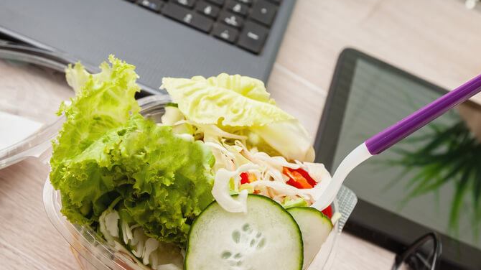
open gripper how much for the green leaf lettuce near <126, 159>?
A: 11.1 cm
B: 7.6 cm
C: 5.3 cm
B
